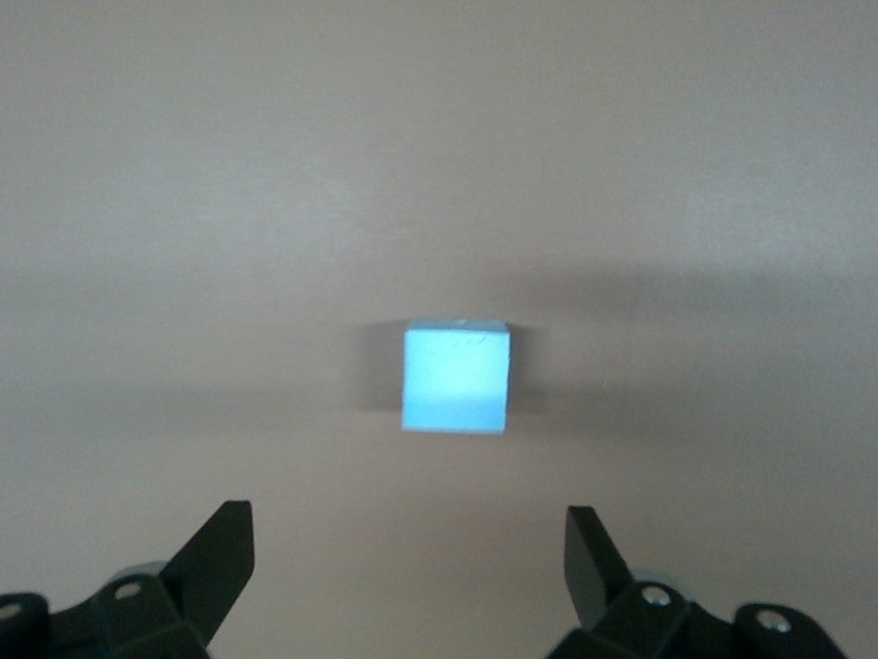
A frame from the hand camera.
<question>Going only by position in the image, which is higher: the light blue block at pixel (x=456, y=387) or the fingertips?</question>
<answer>The light blue block at pixel (x=456, y=387)</answer>
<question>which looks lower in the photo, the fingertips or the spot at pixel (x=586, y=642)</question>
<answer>The spot at pixel (x=586, y=642)</answer>
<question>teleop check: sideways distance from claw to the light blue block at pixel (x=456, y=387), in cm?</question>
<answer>Right by 1.7 centimeters</answer>
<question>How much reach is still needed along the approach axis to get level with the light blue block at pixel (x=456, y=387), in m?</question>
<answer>0.145 meters</answer>
